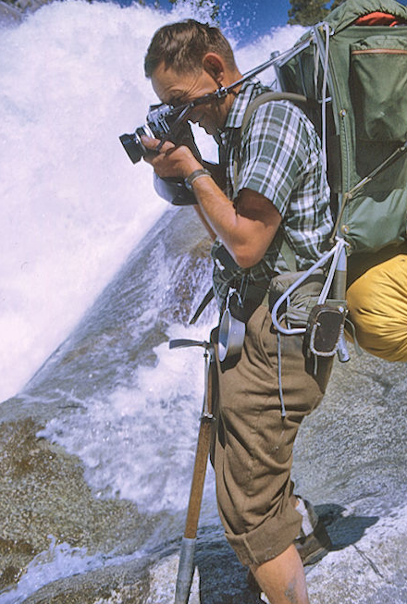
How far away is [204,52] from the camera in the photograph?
5.33 ft

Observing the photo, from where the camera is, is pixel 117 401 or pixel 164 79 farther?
pixel 117 401

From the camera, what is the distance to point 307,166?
1532 mm

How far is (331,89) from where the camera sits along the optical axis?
59.4 inches

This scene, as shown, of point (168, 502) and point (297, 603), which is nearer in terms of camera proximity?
point (297, 603)

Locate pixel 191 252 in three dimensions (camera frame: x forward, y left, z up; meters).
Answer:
(5.97, 0.13, 0.57)

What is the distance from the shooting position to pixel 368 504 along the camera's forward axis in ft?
8.05

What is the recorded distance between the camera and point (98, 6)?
1973cm

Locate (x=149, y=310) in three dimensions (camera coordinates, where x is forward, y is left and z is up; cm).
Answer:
(541, 56, -9)

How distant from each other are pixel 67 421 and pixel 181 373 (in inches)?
45.7

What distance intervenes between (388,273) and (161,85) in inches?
36.6

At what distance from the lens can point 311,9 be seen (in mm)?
26119

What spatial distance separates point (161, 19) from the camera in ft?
68.5

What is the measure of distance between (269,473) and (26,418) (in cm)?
256

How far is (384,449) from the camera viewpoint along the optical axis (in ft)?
9.81

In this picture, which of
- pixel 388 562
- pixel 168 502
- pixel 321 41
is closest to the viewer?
pixel 321 41

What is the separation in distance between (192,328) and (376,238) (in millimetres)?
3787

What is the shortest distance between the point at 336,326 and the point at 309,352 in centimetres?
12

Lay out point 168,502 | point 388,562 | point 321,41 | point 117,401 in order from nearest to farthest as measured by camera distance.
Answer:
1. point 321,41
2. point 388,562
3. point 168,502
4. point 117,401

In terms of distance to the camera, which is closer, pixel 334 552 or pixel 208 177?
pixel 208 177

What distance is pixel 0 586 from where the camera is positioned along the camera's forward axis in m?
2.74

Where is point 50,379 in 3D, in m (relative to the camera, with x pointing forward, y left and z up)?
(4.60, 1.34, -0.68)

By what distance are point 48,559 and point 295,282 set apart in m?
2.31
